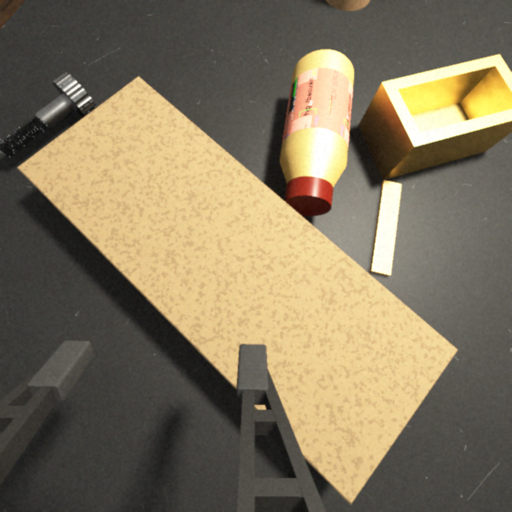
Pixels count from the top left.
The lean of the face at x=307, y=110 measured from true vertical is 63 deg.
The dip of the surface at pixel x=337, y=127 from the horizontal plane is 27 deg.
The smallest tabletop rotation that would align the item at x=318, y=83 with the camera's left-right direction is 81 deg.
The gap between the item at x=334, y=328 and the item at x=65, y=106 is 22 mm.
